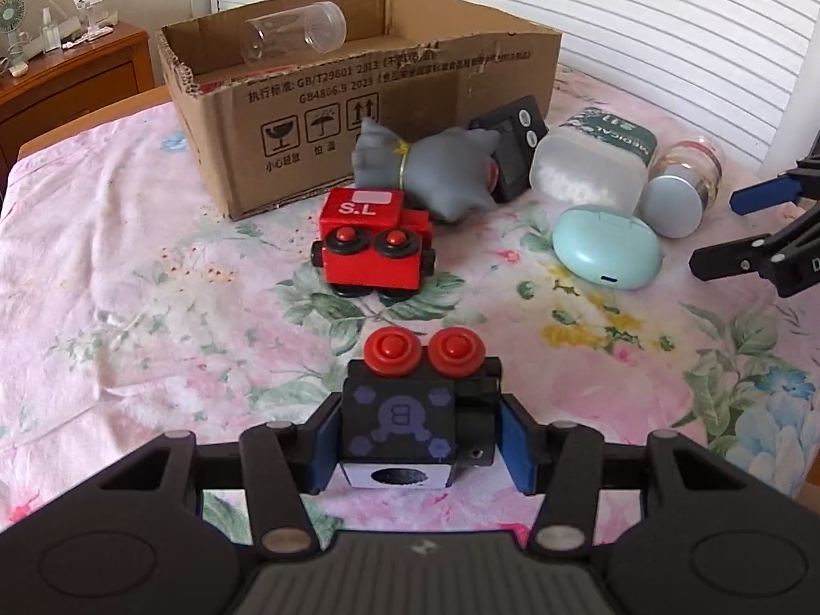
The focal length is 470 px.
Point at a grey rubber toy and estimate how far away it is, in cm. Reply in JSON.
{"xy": [429, 167], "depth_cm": 21.9}
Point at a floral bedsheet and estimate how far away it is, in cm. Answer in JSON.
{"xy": [147, 312], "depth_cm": 18.9}
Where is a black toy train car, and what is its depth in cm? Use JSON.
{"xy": [412, 411], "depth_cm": 13.1}
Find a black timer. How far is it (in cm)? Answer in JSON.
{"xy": [512, 142], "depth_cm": 26.3}
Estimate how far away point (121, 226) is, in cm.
23.1
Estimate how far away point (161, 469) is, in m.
0.08
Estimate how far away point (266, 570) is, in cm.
5.2
